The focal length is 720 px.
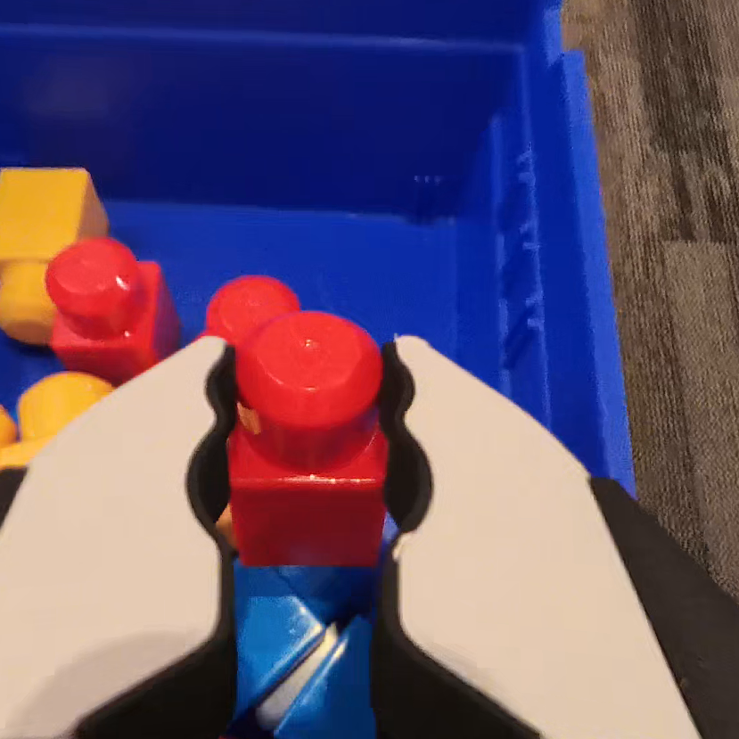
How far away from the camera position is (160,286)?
226mm

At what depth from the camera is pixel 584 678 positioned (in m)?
0.069

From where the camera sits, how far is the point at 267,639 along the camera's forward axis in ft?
0.610

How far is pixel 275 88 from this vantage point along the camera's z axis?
0.239 metres

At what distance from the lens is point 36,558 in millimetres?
76

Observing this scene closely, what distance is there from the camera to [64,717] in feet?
0.199

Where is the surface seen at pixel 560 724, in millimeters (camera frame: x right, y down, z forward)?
(17, 32, 65)

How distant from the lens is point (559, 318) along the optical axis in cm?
17.4

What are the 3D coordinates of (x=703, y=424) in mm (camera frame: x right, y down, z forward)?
(473, 83, 1076)

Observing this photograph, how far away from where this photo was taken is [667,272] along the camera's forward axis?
118.6 cm

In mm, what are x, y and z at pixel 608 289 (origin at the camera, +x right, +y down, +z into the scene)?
(50, -17, 161)

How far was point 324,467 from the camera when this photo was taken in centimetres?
13.5
